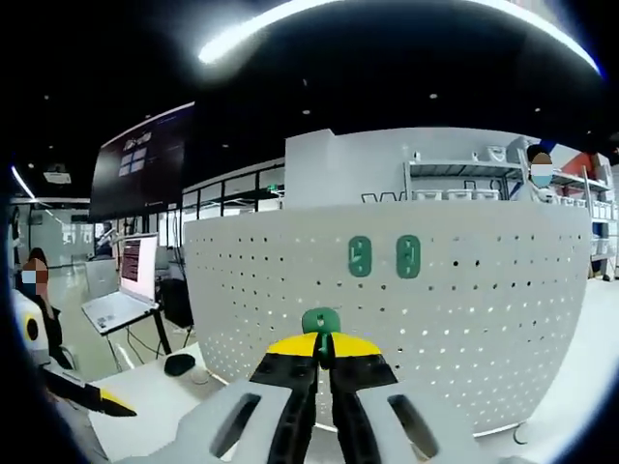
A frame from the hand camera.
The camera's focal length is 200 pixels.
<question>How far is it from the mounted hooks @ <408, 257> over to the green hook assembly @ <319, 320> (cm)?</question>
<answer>roughly 12.1 cm</answer>
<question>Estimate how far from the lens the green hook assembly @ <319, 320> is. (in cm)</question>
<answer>The camera is 12.3 cm from the green hook assembly @ <319, 320>.</answer>
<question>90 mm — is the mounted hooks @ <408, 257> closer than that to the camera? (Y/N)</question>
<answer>N</answer>
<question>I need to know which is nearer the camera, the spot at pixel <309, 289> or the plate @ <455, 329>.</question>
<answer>The plate @ <455, 329> sits closer.</answer>
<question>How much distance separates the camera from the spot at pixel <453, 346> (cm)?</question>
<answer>I'd say 17.3 cm.</answer>
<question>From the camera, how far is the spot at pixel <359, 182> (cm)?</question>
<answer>Roughly 263.9 cm.</answer>
